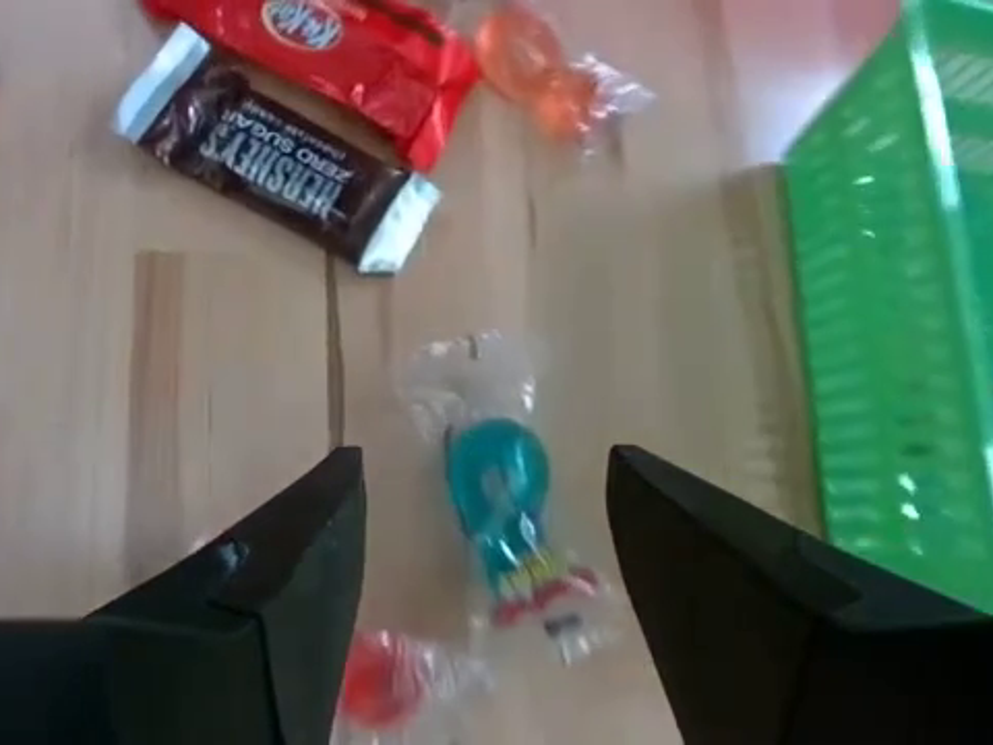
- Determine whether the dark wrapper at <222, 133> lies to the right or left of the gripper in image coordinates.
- left
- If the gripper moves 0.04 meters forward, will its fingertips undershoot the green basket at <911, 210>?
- yes
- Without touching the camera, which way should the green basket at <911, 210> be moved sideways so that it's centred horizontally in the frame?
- left
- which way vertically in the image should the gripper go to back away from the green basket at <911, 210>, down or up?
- down
